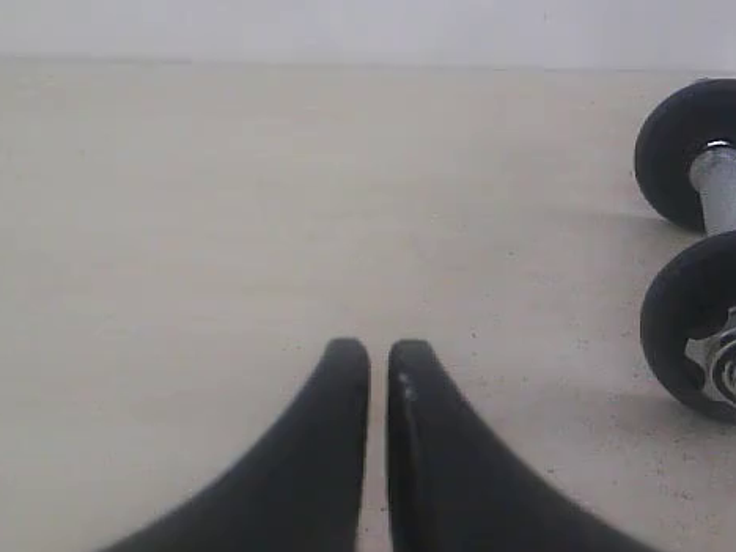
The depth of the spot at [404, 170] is 20.6 inches.
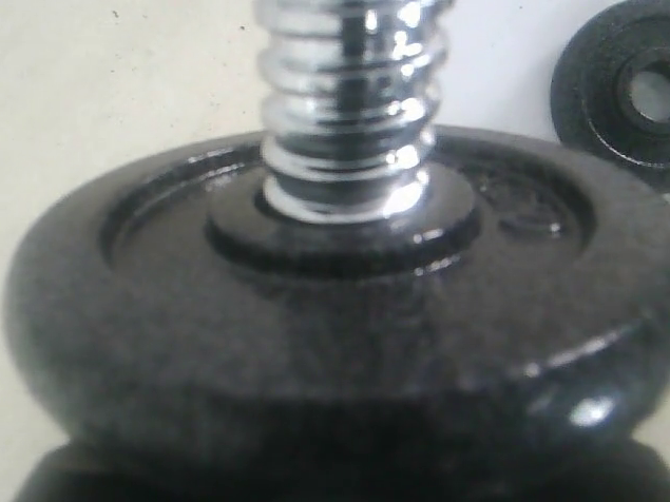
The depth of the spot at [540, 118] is 10.4 inches.
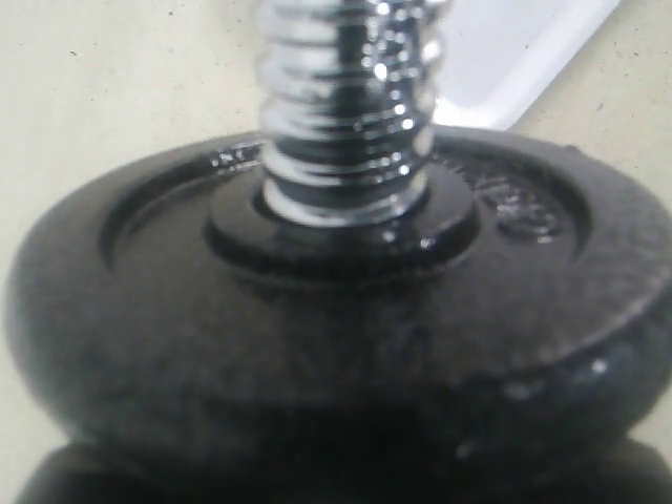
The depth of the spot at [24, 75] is 14.7 inches.
